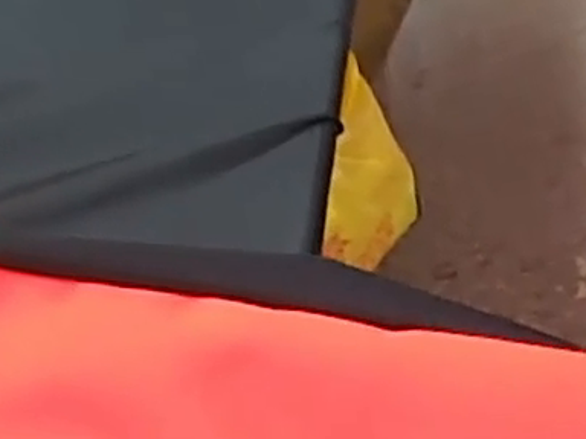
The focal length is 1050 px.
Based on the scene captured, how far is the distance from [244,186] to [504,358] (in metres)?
0.131

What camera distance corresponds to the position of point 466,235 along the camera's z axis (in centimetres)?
138.2

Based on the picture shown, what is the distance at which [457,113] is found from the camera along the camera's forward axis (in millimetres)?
1500

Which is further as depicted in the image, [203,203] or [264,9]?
[264,9]

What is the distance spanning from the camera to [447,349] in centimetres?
31.0

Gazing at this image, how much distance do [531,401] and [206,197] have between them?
5.86 inches

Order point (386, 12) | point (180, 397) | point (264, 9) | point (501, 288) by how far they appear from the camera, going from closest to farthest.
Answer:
point (180, 397) < point (264, 9) < point (386, 12) < point (501, 288)

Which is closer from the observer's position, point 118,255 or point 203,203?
point 118,255

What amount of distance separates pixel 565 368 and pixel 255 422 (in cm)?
9.2

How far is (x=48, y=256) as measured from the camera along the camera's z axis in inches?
13.15

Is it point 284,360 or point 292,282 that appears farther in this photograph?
point 292,282

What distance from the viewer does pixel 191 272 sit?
33.1 cm

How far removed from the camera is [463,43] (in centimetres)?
161.6

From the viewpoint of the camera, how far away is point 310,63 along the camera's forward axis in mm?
664

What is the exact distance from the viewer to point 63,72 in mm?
659

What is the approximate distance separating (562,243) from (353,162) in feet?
2.436

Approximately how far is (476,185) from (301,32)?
0.808 meters

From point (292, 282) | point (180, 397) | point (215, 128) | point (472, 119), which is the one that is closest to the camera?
point (180, 397)

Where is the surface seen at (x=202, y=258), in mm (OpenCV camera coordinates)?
(-29, 13, 339)

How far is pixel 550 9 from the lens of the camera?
66.32 inches

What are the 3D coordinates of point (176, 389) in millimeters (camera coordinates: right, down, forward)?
(-33, 47, 293)

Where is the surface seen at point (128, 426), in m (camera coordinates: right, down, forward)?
(-0.045, 0.056, 0.285)

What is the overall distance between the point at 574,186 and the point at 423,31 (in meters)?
0.355
